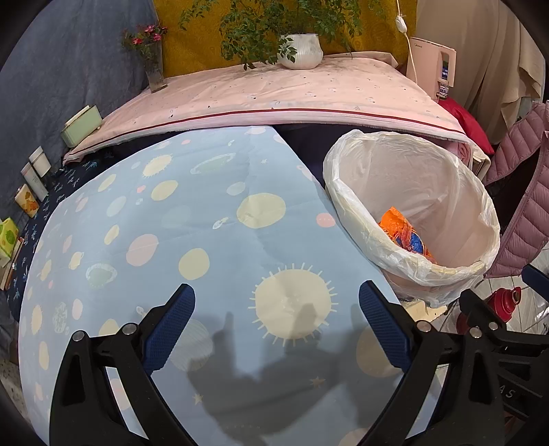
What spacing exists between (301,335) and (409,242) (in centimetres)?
25.5

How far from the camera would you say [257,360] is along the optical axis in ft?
0.444

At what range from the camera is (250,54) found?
1.672ft

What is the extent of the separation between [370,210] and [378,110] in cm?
19.5

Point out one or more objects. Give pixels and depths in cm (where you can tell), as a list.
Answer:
- pale blue cloth [192,219]: 23.4 cm
- leafy green plant [261,30]
- pink cloth [274,92]: 40.2 cm

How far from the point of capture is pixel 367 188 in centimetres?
34.4

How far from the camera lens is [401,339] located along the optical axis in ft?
0.202

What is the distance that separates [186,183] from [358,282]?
0.831ft

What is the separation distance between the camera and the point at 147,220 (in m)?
0.245

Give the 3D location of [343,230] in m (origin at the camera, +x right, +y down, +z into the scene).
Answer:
(0.066, 0.008, 0.196)

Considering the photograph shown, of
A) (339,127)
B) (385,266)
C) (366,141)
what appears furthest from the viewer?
(339,127)

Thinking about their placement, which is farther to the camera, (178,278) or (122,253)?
(122,253)

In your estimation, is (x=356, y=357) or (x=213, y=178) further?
(x=213, y=178)

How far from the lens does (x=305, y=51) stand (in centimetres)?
52.1

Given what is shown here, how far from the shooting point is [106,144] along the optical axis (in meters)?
0.471

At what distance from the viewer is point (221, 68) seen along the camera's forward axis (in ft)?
2.741

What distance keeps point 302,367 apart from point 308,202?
0.534 ft

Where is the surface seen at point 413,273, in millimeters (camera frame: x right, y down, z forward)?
(116, 42, 146)
